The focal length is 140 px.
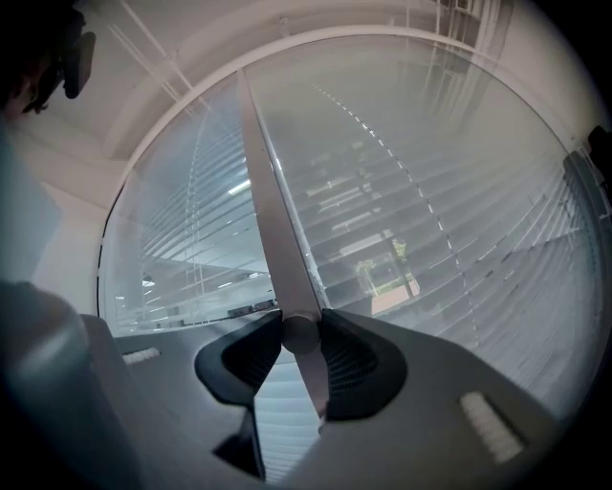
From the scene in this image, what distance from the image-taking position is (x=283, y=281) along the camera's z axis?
0.11 m

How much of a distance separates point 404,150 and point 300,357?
0.775 feet

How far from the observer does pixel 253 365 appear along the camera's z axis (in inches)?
2.64

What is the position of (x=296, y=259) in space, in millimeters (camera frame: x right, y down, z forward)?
(-5, 15, 113)

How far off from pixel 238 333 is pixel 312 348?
5.9 centimetres

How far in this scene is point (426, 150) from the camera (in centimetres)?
12.8

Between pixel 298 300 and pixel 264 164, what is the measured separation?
5.07 inches

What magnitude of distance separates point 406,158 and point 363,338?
0.609ft

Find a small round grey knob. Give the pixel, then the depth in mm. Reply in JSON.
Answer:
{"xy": [299, 334], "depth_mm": 96}

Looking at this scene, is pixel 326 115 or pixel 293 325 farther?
pixel 326 115

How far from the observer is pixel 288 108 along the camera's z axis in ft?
0.66

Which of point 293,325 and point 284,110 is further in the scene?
point 284,110

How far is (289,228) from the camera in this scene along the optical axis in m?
0.12

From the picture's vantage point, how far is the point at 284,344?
9.5 cm

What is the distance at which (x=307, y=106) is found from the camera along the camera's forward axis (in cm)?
19.0

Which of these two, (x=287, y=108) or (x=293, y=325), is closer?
(x=293, y=325)

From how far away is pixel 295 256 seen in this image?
0.11m

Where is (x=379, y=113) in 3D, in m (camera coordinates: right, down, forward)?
(0.110, -0.183, 0.154)
